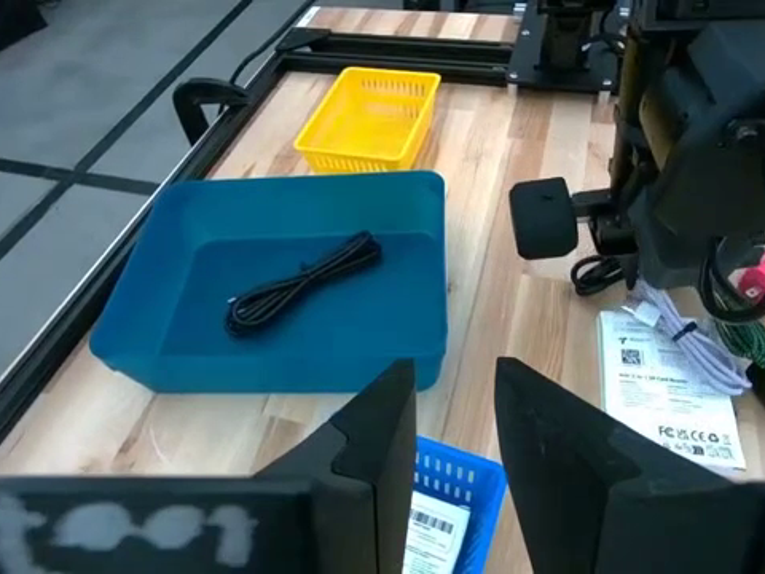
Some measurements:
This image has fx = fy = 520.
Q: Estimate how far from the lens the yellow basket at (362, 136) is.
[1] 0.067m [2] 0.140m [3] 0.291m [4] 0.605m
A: 4
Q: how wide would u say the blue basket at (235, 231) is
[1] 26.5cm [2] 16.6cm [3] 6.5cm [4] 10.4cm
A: 1
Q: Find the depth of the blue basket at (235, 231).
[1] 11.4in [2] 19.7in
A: 2
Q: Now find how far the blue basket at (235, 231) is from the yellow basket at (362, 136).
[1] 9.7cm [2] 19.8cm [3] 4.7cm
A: 2
